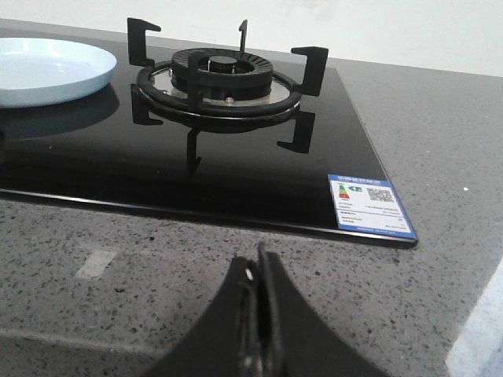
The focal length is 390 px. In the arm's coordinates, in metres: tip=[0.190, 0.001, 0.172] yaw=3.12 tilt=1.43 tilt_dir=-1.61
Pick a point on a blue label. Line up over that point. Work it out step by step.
Blue label: pixel (368, 206)
Where the gripper would land: below the image
Gap right in the image ≈ 0.078 m
Gap up in the image ≈ 0.129 m
Image right, in the arm's axes = (cos(yaw), sin(yaw)) = (cos(3.12), sin(3.12)) = (-1.000, 0.022)
Image up, in the arm's axes = (-sin(yaw), cos(yaw)) = (-0.022, -1.000)
Move = gap right × image right + gap up × image up = 0.078 × (-1.000, 0.022) + 0.129 × (-0.022, -1.000) = (-0.081, -0.127) m
New position = tip + move = (0.190, 0.001) + (-0.081, -0.127) = (0.109, -0.126) m
Length of the move = √((-0.081)² + (-0.127)²) = 0.151 m
Lined up before the move (within 0.02 m)? 0.151 ≥ 0.02, so no
